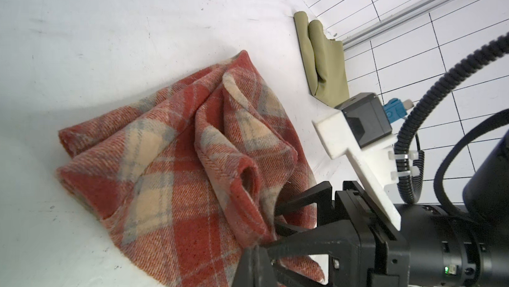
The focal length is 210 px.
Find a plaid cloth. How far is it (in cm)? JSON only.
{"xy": [184, 166], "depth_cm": 17.9}
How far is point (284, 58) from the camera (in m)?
0.391
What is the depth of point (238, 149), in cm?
19.4
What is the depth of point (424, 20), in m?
0.629
